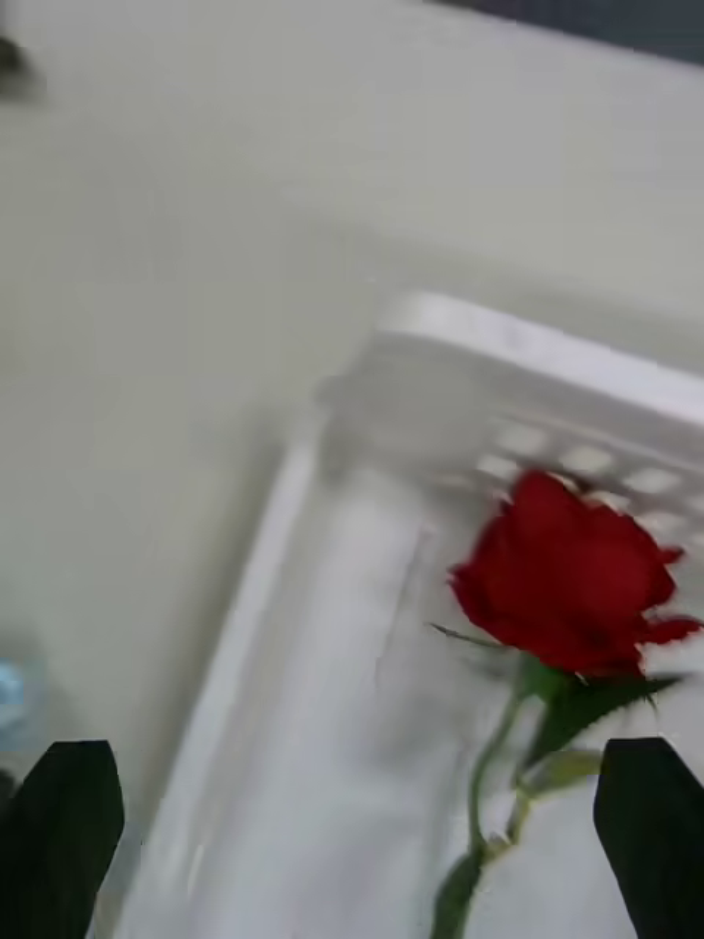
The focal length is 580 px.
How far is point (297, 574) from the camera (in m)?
0.273
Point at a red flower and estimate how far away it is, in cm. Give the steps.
Position in the image: (556, 575)
Endpoints: (539, 657), (628, 517)
Apparent size = √((628 − 539)² + (657 − 517)²) = 166 px
Actual size ≈ 6.1 cm
Depth = focal length × actual size / apparent size = 580 × 6.1 / 166 = 21.3 cm
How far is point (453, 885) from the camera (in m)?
0.205
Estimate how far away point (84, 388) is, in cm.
29.5
